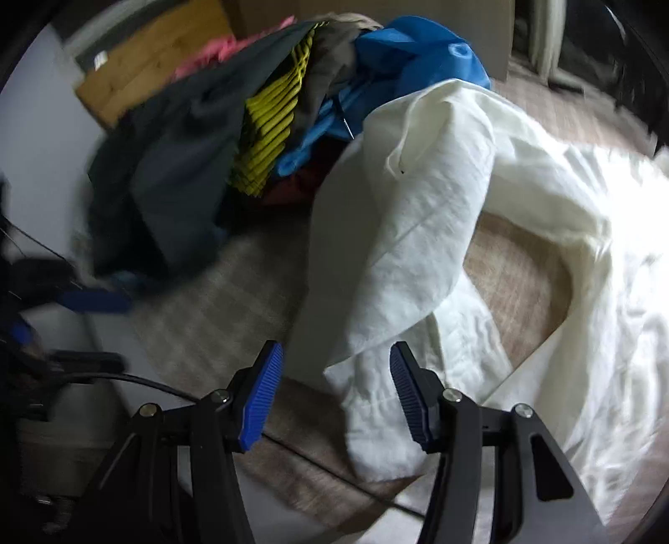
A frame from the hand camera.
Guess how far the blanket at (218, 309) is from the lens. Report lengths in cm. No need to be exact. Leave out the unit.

20

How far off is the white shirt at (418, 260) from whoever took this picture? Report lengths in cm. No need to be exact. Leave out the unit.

12

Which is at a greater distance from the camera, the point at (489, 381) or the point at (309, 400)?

point at (309, 400)

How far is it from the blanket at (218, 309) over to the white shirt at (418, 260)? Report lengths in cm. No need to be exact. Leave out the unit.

16

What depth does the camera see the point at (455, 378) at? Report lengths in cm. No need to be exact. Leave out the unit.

14

